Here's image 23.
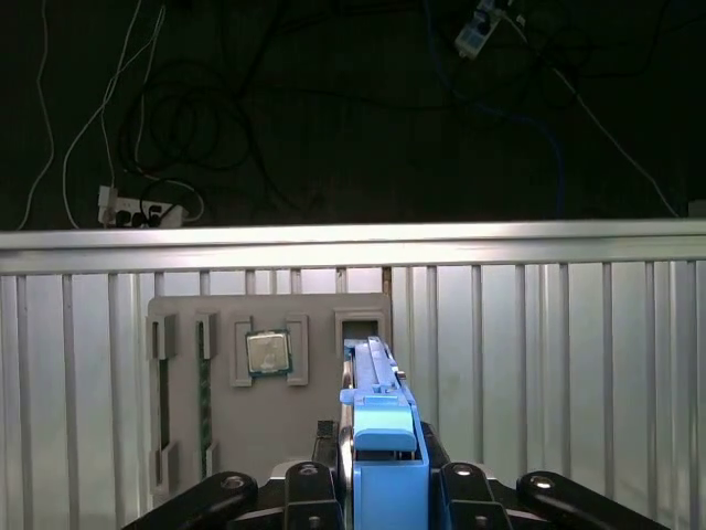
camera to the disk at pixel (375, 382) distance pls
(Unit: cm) 17 cm.
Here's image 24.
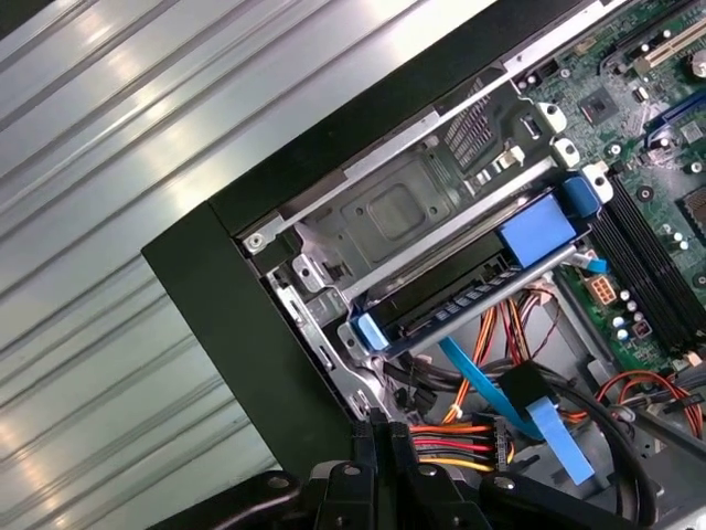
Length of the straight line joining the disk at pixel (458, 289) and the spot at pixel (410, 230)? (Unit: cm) 15 cm.
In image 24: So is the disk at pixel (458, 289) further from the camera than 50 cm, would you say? No.
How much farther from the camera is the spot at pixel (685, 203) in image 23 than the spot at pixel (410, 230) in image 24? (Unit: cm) 91 cm.
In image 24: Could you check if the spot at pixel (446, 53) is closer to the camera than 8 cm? No.
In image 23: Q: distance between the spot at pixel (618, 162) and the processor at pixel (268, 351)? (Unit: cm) 127 cm.
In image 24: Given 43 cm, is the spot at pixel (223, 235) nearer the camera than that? Yes.
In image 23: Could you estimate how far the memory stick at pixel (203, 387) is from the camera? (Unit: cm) 36 cm.
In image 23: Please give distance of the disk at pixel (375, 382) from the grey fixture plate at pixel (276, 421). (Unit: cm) 24 cm.
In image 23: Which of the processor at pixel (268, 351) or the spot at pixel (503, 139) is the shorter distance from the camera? The processor at pixel (268, 351).
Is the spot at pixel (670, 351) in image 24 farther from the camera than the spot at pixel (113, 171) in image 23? No.
